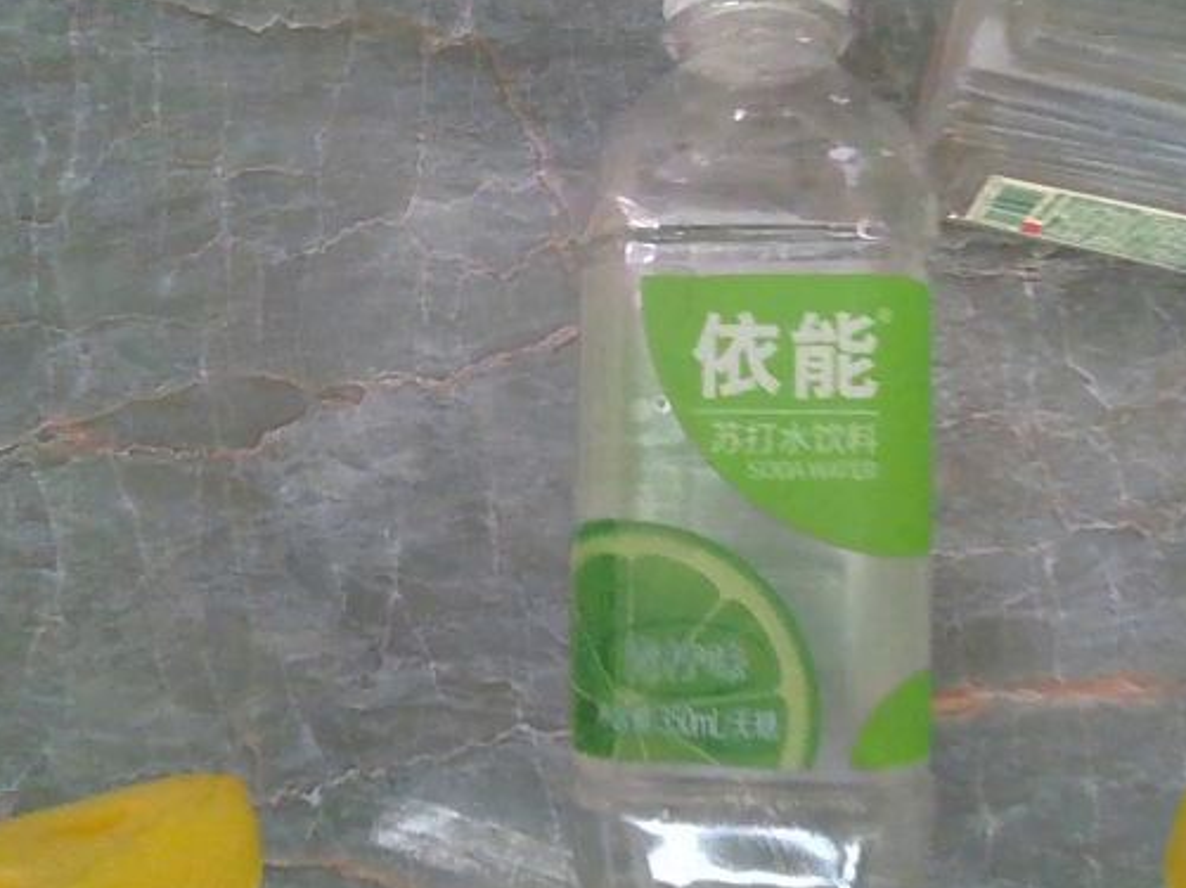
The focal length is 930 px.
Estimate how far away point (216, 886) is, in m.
0.087
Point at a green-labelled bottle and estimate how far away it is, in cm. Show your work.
Pixel: (761, 507)
Edges: (578, 417), (931, 417)
Size in pixels = 931 - 578 = 353 px
True size ≈ 5.3 cm
Distance from the camera = focal length * true size / size in pixels = 930 * 5.3 / 353 = 14.0 cm
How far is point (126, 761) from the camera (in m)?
0.203
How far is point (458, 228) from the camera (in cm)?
19.6
